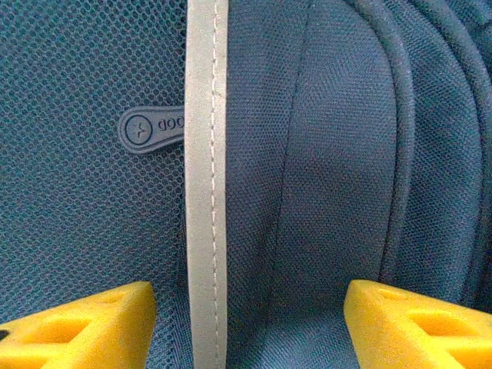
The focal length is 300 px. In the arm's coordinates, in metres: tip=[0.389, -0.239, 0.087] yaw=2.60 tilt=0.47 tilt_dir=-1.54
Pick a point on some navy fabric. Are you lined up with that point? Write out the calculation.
Navy fabric: at (93, 211)
Where the gripper would land: (251, 296)
Error right in the picture ≈ -0.047 m
Error up in the picture ≈ 0.027 m
Picture right, in the arm's axes = (cos(yaw), sin(yaw)) = (cos(2.60), sin(2.60)) = (-0.857, 0.516)
Picture up, in the arm's axes = (-sin(yaw), cos(yaw)) = (-0.516, -0.857)
Move = error right × picture right + error up × picture up = -0.047 × (-0.857, 0.516) + 0.027 × (-0.516, -0.857) = (0.026, -0.047) m
New position = tip + move = (0.389, -0.239) + (0.026, -0.047) = (0.415, -0.286) m
Length of the move = √(0.026² + (-0.047)²) = 0.054 m
Lined up (within 0.02 m)? 0.054 ≥ 0.02, so no
